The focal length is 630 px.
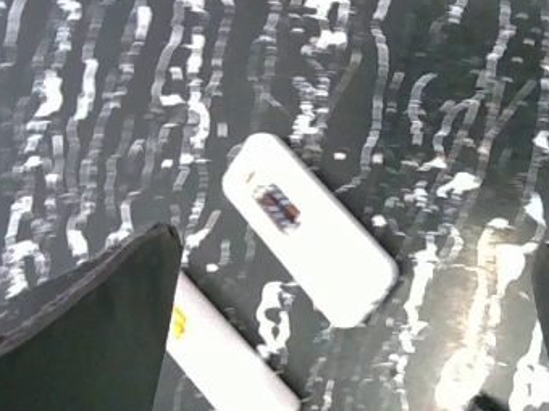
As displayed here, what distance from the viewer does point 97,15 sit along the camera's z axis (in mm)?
553

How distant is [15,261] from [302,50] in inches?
13.94

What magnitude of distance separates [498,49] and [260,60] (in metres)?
0.168

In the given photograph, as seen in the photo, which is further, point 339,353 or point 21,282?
point 21,282

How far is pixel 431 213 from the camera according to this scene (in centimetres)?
33.8

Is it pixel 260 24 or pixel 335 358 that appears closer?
pixel 335 358

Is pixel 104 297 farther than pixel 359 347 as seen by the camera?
No

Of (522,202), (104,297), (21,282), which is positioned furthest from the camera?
(21,282)

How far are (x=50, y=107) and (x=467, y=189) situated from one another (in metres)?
0.405

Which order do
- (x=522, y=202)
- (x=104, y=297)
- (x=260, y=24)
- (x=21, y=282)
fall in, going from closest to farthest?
(x=104, y=297)
(x=522, y=202)
(x=260, y=24)
(x=21, y=282)

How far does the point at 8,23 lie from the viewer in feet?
2.125

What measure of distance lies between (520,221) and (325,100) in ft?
0.475

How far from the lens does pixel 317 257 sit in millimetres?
363

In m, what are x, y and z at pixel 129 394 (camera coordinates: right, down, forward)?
(-0.027, 0.036, 0.125)

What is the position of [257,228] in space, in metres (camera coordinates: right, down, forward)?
(-0.009, 0.014, 0.398)

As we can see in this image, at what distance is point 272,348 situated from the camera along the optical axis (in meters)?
0.406

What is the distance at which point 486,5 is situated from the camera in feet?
1.061

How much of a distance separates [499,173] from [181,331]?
232mm

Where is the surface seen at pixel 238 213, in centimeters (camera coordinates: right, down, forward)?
(-2.3, 0.5, 43.2)

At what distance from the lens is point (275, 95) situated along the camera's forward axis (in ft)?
1.368

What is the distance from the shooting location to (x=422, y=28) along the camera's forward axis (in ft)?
1.145

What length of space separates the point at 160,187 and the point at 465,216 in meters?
0.244

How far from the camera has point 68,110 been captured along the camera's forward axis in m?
0.569
